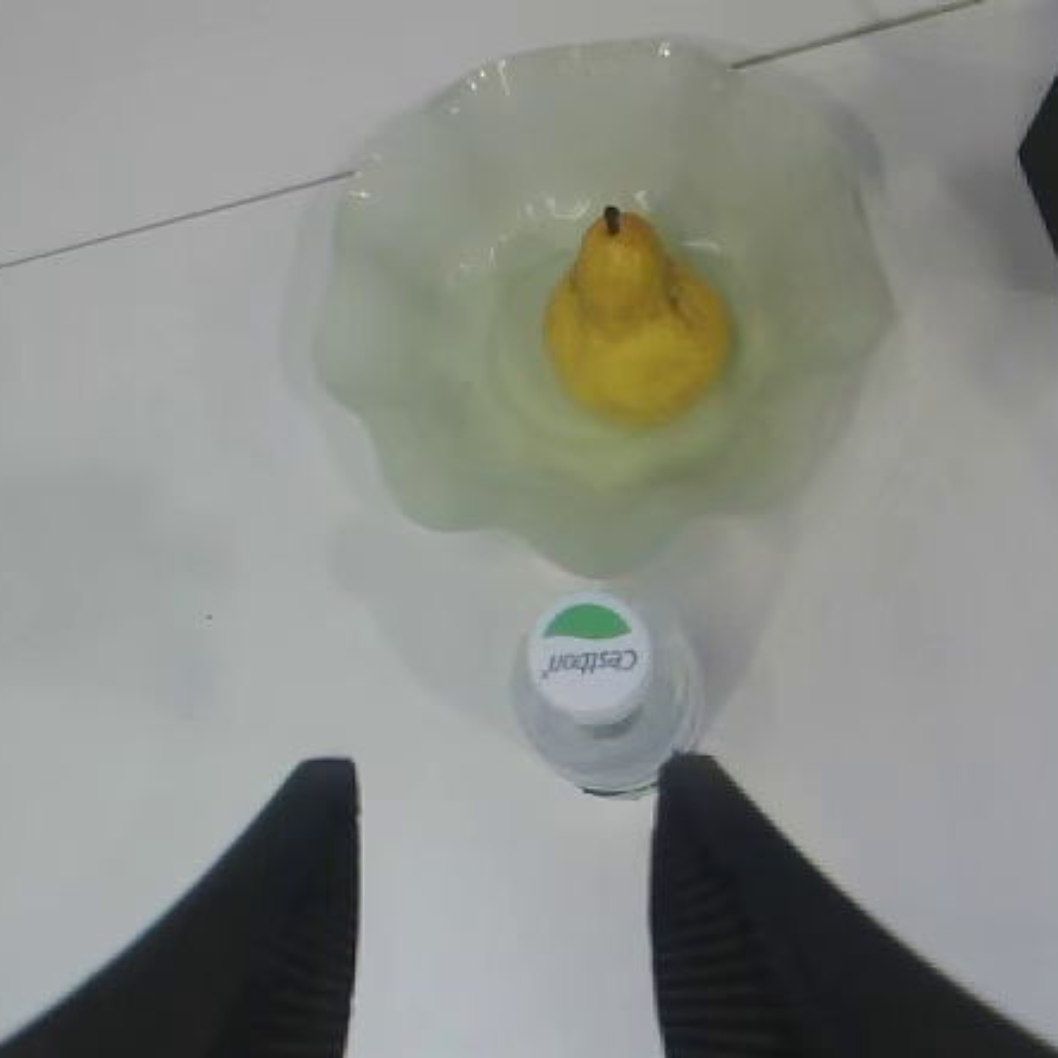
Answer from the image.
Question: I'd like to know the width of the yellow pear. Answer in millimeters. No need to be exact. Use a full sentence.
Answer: The physical width of the yellow pear comes out to 69 mm.

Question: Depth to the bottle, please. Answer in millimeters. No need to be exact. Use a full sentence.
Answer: The depth of the bottle is 289 mm.

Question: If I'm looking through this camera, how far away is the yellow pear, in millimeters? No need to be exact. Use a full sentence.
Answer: The camera's distance to the yellow pear comes out to 430 mm.

